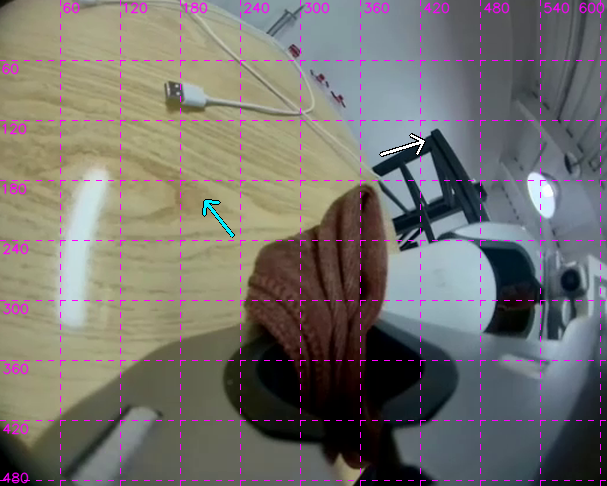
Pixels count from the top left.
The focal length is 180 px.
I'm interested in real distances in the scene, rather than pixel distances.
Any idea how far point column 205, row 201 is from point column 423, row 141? roughly 33.1 inches
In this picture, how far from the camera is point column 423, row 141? Depth: 22.4 inches.
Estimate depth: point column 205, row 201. Close to 3.3 inches.
